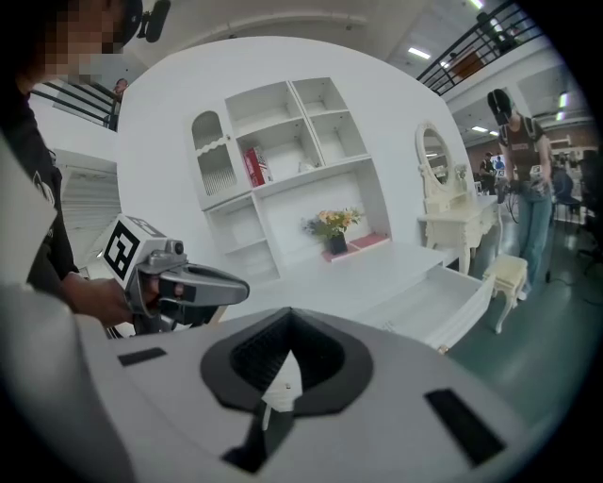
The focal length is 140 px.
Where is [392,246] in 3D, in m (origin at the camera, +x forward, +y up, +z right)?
(0.709, -0.031, 0.534)

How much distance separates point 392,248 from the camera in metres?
0.691

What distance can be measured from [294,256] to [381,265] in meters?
0.577

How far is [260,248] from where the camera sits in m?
0.988

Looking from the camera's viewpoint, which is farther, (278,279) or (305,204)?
(305,204)

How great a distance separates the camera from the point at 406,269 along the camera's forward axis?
47.8 cm

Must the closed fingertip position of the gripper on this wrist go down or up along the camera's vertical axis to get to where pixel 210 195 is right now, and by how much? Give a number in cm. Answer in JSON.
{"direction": "up", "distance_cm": 29.4}

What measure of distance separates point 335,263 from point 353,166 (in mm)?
621

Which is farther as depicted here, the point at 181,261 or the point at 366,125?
the point at 366,125

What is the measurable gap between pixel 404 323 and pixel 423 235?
1099mm

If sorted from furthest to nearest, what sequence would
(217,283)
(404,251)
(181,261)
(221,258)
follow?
(221,258)
(404,251)
(181,261)
(217,283)

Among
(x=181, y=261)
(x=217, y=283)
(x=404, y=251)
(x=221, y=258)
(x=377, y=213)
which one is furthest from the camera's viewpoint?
(x=377, y=213)

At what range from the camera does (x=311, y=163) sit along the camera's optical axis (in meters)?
0.765

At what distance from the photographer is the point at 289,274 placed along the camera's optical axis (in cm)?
83.2

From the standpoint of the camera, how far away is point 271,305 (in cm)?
57.0

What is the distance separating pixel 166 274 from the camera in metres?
0.124

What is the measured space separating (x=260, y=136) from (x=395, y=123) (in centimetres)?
117.5

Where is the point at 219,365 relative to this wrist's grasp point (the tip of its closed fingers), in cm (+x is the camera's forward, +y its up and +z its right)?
(-6.6, 0.5, -2.3)

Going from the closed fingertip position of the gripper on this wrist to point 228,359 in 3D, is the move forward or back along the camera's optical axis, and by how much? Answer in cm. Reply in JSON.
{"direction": "back", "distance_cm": 6.1}

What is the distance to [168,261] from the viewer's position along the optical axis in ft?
0.477

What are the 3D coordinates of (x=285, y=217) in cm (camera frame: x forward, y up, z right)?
(97.3, 16.4, -8.0)

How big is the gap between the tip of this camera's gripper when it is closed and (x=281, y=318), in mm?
11

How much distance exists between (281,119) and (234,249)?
95.5 cm

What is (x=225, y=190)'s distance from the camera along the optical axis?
673mm

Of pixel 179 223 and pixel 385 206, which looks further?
pixel 179 223

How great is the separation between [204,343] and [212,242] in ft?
3.472

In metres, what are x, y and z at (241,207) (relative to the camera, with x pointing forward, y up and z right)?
(0.891, 0.224, -0.361)
